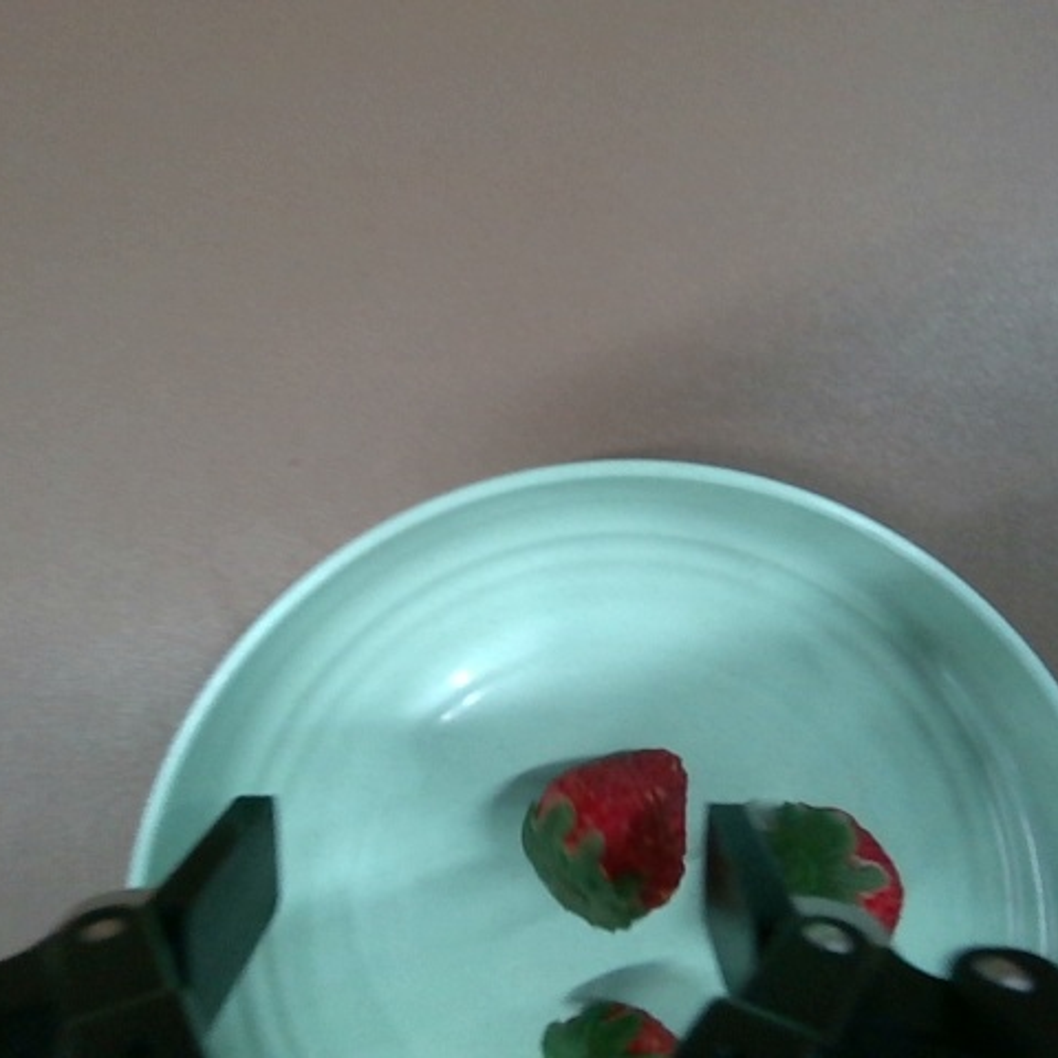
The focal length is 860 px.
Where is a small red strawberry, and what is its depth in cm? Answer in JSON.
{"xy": [605, 832], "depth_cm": 16.0}
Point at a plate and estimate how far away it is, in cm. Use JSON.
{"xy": [541, 618], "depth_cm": 18.4}
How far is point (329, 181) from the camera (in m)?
0.191
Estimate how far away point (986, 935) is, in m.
0.177
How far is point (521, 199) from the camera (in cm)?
19.0
